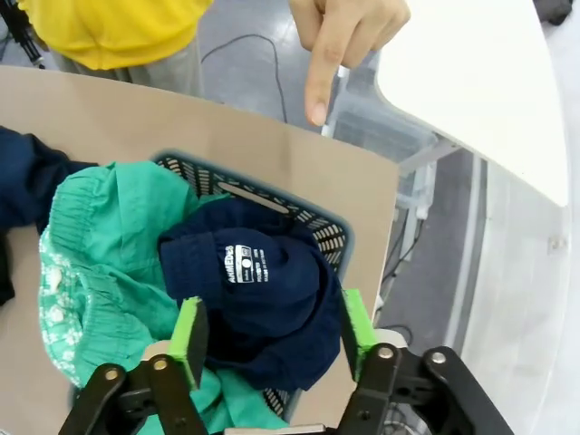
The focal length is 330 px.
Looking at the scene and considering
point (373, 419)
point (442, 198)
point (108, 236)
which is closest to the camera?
point (373, 419)

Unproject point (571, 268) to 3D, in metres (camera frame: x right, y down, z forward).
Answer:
(1.067, 0.163, 0.910)

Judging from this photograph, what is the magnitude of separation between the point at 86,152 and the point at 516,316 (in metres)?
1.520

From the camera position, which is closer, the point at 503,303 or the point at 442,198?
the point at 503,303

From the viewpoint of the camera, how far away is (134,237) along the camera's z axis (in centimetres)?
27.6

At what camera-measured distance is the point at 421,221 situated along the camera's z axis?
149.0cm

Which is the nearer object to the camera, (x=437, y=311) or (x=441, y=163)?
(x=437, y=311)

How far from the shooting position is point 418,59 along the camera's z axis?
55.3cm

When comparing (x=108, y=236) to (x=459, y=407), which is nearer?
(x=459, y=407)

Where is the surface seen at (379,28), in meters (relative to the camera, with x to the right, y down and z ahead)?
(0.068, -0.149, 0.213)

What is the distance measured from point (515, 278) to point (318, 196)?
123.8 centimetres

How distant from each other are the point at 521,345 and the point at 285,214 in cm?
126.4

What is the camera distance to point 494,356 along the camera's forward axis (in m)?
1.161

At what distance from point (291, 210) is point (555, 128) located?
31.33 inches

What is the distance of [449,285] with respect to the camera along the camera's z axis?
4.864ft

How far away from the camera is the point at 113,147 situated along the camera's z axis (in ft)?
1.343

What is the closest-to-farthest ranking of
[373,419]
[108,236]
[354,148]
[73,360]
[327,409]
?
[373,419], [73,360], [108,236], [327,409], [354,148]

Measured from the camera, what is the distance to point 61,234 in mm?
247

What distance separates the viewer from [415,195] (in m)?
1.452

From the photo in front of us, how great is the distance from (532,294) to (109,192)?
1.450 m

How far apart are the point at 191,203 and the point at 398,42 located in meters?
0.503

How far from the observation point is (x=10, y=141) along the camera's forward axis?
31.5 centimetres

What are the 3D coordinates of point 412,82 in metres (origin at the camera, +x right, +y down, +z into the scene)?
(0.228, -0.264, 0.539)
